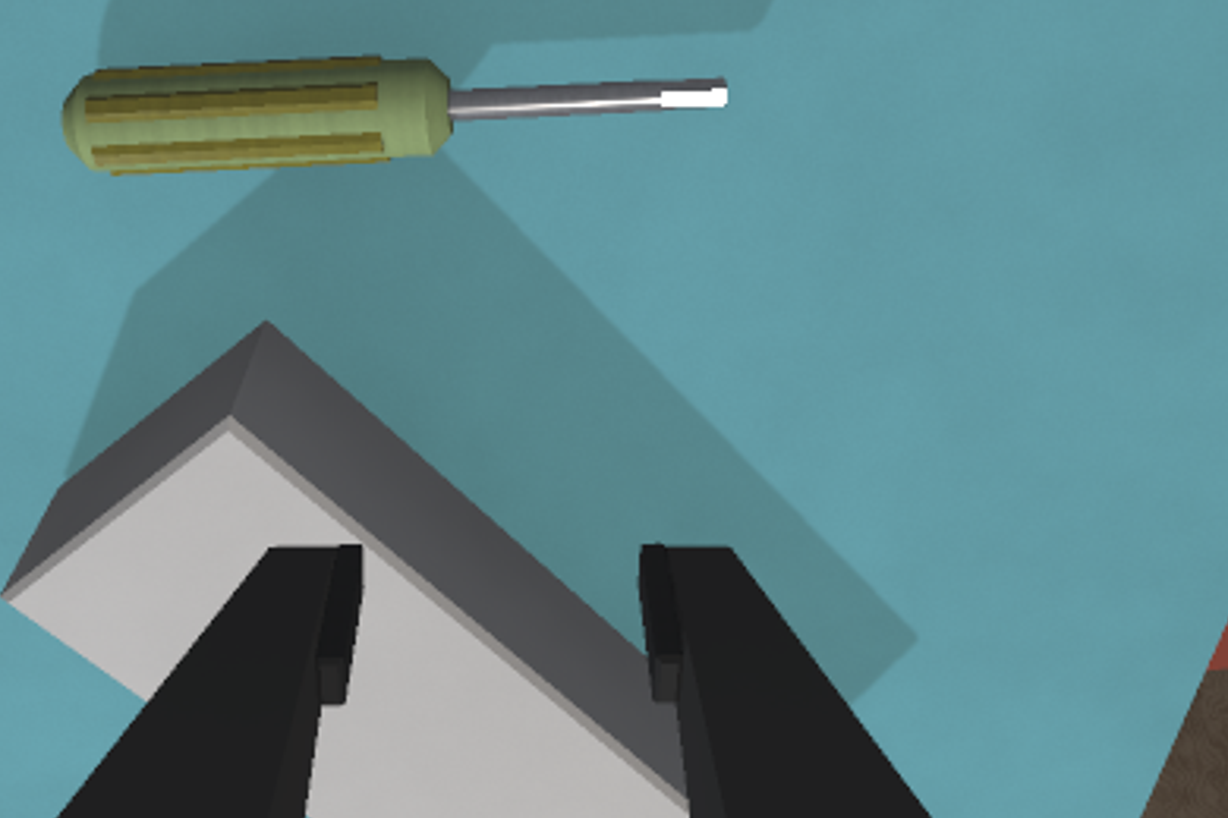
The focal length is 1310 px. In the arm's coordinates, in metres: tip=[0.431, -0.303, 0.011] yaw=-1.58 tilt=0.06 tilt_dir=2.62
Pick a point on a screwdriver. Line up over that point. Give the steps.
Screwdriver: at (316, 111)
Going straight down, the gripper lands at: (524, 162)
Error right in the picture ~ -0.031 m
Error up in the picture ~ 0.014 m
Picture right, in the arm's axes = (cos(yaw), sin(yaw)) = (cos(-1.58), sin(-1.58)) = (-0.009, -1.000)
Picture up, in the arm's axes = (-sin(yaw), cos(yaw)) = (1.000, -0.009)
Move = error right * picture right + error up * picture up = -0.031 * (-0.009, -1.000) + 0.014 * (1.000, -0.009) = (0.014, 0.031) m
New position = tip + move = (0.431, -0.303) + (0.014, 0.031) = (0.445, -0.272) m
Length of the move = sqrt(0.014**2 + 0.031**2) = 0.034 m
Lined up before the move (within 0.02 m)? 0.034 >= 0.02, so no
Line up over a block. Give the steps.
Block: at (454, 674)
Going straight down, the gripper lands at: (524, 162)
Error right in the picture ~ -0.009 m
Error up in the picture ~ -0.083 m
Picture right, in the arm's axes = (cos(yaw), sin(yaw)) = (cos(-1.58), sin(-1.58)) = (-0.009, -1.000)
Picture up, in the arm's axes = (-sin(yaw), cos(yaw)) = (1.000, -0.009)
Move = error right * picture right + error up * picture up = -0.009 * (-0.009, -1.000) + (-0.083) * (1.000, -0.009) = (-0.083, 0.010) m
New position = tip + move = (0.431, -0.303) + (-0.083, 0.010) = (0.348, -0.293) m
Length of the move = sqrt((-0.083)**2 + 0.010**2) = 0.084 m
Lined up before the move (within 0.02 m)? 0.084 >= 0.02, so no
